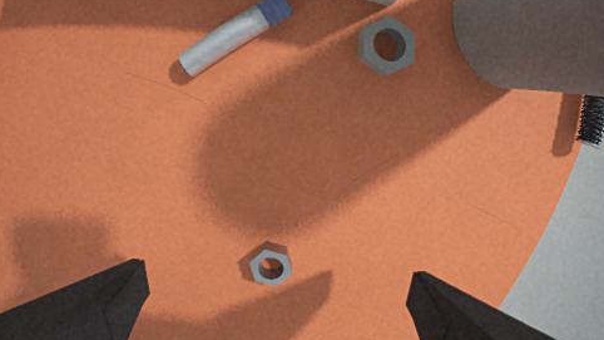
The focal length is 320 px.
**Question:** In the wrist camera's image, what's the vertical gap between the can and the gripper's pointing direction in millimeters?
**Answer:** up by 86 mm

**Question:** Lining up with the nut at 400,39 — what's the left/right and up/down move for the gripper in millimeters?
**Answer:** right by 46 mm, up by 83 mm

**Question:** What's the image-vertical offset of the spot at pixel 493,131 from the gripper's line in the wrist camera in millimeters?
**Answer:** up by 50 mm

